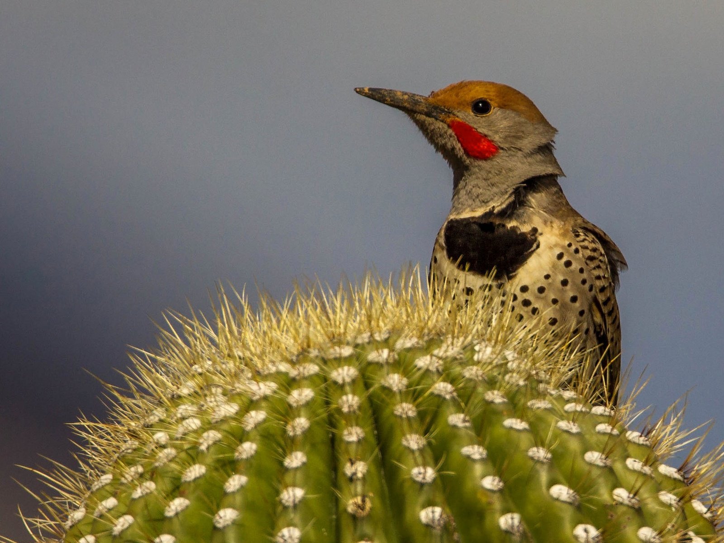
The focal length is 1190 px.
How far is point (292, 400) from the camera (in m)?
0.290
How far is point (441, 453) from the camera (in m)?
0.282
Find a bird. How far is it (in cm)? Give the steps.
Location: (517, 219)
Edge pixels: (440, 91), (617, 393)
Size in the image = sqrt((617 - 440)^2 + (393 - 91)^2) = 350 px
Physical size: about 12.9 cm
Distance from the camera = focal length * physical size / size in the image = 1190 * 12.9 / 350 = 43.9 cm
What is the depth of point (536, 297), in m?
0.414
